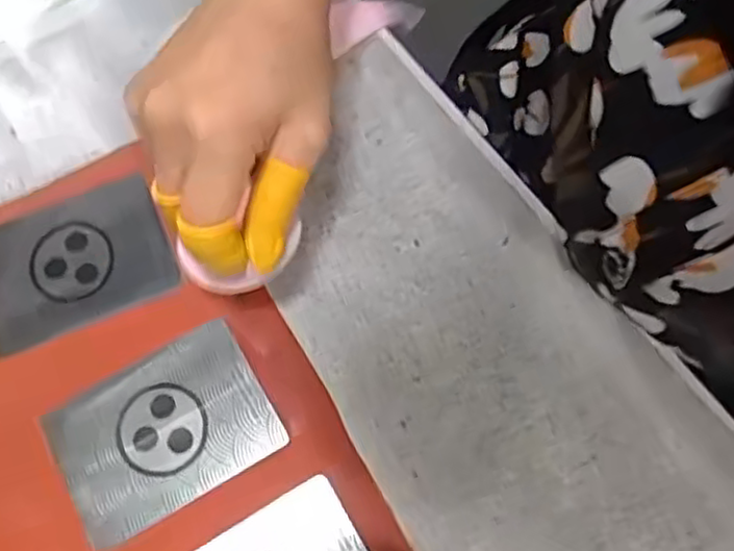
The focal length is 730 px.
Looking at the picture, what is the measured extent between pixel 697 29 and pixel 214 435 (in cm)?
22.3

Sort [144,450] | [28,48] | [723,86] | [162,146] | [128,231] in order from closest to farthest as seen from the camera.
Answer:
[723,86] < [162,146] < [144,450] < [128,231] < [28,48]

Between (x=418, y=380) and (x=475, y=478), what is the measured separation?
1.82 inches

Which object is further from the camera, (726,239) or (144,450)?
(144,450)

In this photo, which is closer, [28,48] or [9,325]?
[9,325]

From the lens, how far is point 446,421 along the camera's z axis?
12.20 inches

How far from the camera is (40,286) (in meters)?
0.318

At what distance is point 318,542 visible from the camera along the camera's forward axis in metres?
0.284

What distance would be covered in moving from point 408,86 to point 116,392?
19.9 cm

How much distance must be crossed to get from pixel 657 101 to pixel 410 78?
0.543 feet

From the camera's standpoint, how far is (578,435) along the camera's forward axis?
30.8 cm

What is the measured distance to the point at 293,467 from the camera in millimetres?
291

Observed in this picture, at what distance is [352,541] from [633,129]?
180mm

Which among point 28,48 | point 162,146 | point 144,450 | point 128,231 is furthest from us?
point 28,48

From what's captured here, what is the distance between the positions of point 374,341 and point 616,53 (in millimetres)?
154

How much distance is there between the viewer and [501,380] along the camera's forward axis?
31.6 centimetres

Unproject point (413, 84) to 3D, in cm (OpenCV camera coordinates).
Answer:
(2.3, -9.4, 36.2)

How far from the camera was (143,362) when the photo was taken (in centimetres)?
30.8

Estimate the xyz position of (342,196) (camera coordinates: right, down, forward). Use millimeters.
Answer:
(-12, -37, 344)

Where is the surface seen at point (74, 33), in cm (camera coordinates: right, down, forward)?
(-15.4, -12.6, 37.5)

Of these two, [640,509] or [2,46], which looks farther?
[2,46]

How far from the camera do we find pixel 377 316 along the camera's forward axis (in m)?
0.325

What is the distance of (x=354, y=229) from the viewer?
1.109ft
